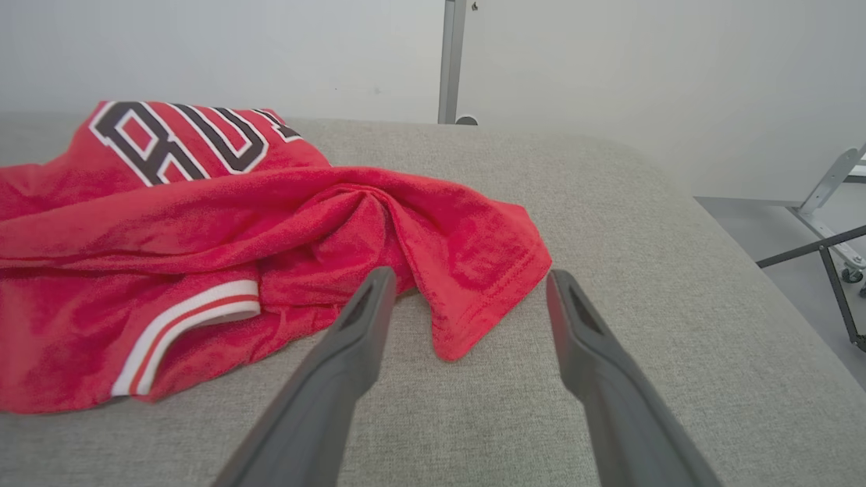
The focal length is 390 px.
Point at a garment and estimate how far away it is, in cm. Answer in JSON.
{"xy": [176, 249], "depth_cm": 16.7}
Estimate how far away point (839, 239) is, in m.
0.716
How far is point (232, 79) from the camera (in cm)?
59.4
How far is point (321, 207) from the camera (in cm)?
18.4
